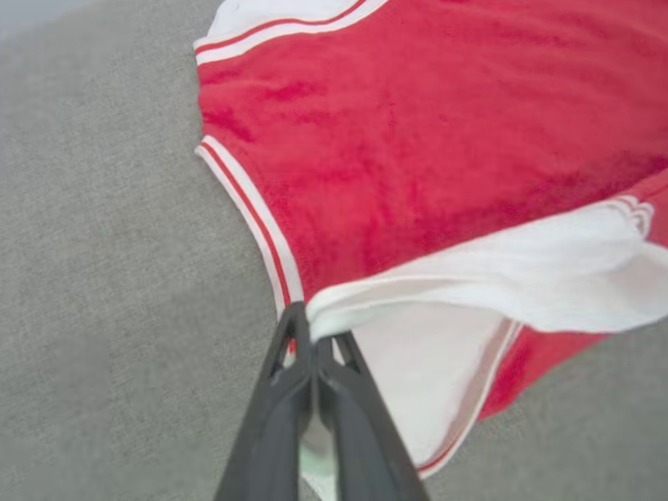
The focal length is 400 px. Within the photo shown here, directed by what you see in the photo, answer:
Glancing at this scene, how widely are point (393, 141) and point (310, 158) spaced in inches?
1.95

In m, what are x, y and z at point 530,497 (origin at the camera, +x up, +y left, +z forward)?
(-0.129, -0.102, 0.209)

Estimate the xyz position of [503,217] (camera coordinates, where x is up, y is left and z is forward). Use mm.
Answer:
(19, -95, 229)

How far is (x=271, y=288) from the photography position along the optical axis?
8.85 inches

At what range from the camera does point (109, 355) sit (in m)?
0.21

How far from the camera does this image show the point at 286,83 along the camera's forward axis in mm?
240

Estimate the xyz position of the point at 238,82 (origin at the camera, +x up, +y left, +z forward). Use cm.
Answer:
(10.3, 5.9, 24.2)

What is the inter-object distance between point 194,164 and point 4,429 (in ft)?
0.60

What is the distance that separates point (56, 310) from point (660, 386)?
0.34 meters

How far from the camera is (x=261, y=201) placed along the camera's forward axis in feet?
0.72

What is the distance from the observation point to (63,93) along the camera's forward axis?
258 mm

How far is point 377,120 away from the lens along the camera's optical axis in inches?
9.28

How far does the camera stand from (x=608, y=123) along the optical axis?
24.7cm

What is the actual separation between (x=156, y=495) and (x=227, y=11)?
0.29m

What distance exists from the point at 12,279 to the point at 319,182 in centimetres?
19.2

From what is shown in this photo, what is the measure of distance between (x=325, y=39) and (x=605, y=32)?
17.8 cm

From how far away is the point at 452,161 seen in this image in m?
0.23

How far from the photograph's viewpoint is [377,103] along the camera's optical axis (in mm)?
238
